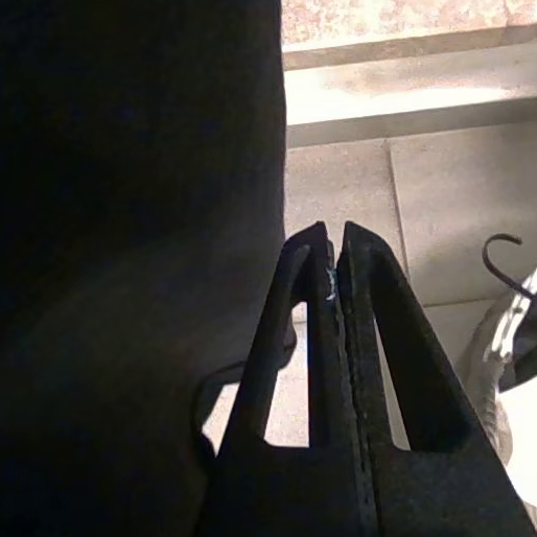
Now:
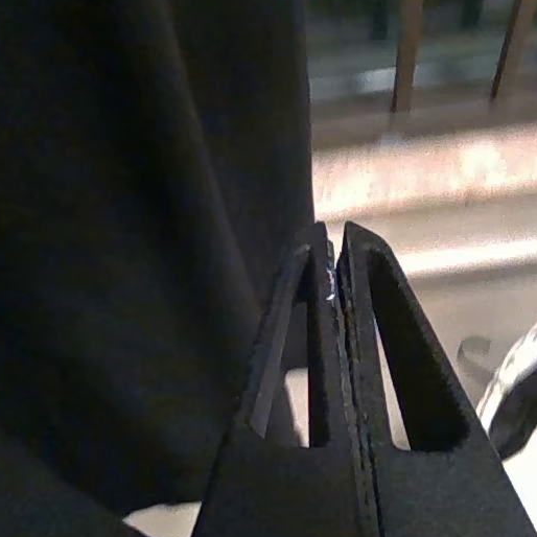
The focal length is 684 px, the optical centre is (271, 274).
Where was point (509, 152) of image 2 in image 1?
out of view
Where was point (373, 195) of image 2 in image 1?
[385, 25]
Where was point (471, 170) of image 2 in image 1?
out of view
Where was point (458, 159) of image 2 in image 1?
out of view
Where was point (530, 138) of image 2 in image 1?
out of view
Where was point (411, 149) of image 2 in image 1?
out of view
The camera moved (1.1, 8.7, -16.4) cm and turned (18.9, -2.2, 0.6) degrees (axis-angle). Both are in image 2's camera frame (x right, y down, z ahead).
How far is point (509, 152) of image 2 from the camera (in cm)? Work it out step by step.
Match in image 1: out of view, so can't triangulate
Estimated depth ≈ 92.9 cm
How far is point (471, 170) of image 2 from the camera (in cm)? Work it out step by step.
Match in image 1: out of view, so can't triangulate
Estimated depth ≈ 92.1 cm
